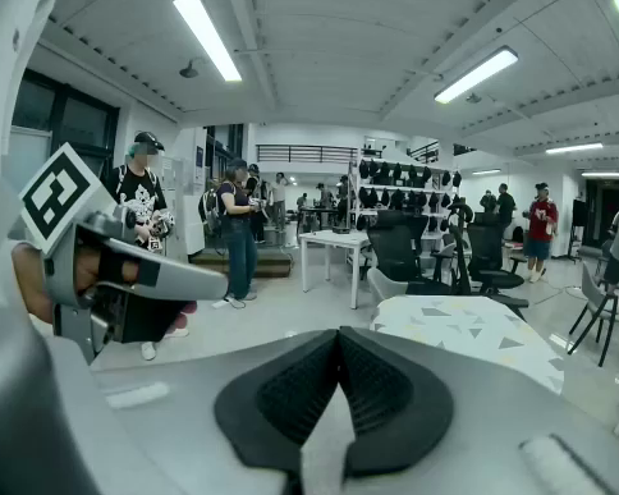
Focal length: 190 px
Taking depth into account, the spot at x=385, y=165 and the spot at x=494, y=319 are 2.65 metres apart.
The estimated depth of the spot at x=439, y=227 from the camera is 3.01 metres.
From the camera's viewpoint, the farther of the spot at x=372, y=91 and the tablecloth @ x=467, y=326 is the spot at x=372, y=91.
Taking depth into account, the tablecloth @ x=467, y=326 and the spot at x=220, y=316 are 2.04 metres apart.
